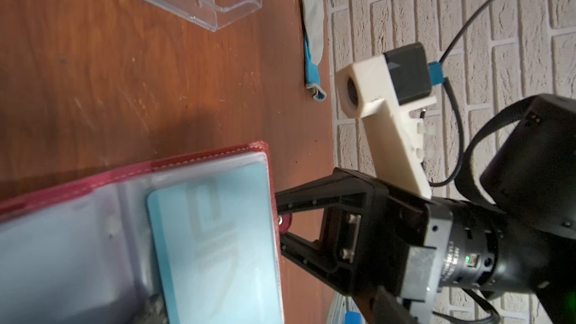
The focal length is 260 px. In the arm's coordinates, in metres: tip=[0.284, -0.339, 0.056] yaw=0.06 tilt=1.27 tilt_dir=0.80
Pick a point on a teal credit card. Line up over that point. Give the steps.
Teal credit card: pixel (215, 256)
Going straight down, the gripper lands at: (225, 301)
Offset right in the image ≈ -0.007 m
Offset up in the image ≈ 0.016 m
Image right, in the arm's axes = (cos(yaw), sin(yaw)) = (cos(0.06), sin(0.06)) = (0.998, 0.060)
Image up, in the arm's axes = (-sin(yaw), cos(yaw)) = (-0.060, 0.998)
Move = offset right × image right + offset up × image up = -0.007 × (0.998, 0.060) + 0.016 × (-0.060, 0.998) = (-0.008, 0.016) m
Goal = tip + move = (0.284, -0.339) + (-0.008, 0.016) = (0.276, -0.323) m
Length of the move = √((-0.008)² + 0.016²) = 0.018 m
Already lined up (within 0.02 m)? 0.018 < 0.02, so yes
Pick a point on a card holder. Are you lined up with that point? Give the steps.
Card holder: pixel (89, 180)
Going straight down, the gripper lands at: (225, 301)
Offset right in the image ≈ -0.044 m
Offset up in the image ≈ 0.041 m
Image right, in the arm's axes = (cos(yaw), sin(yaw)) = (cos(0.06), sin(0.06)) = (0.998, 0.060)
Image up, in the arm's axes = (-sin(yaw), cos(yaw)) = (-0.060, 0.998)
Move = offset right × image right + offset up × image up = -0.044 × (0.998, 0.060) + 0.041 × (-0.060, 0.998) = (-0.046, 0.038) m
Goal = tip + move = (0.284, -0.339) + (-0.046, 0.038) = (0.238, -0.301) m
Length of the move = √((-0.046)² + 0.038²) = 0.060 m
Lined up (within 0.02 m)? 0.060 ≥ 0.02, so no
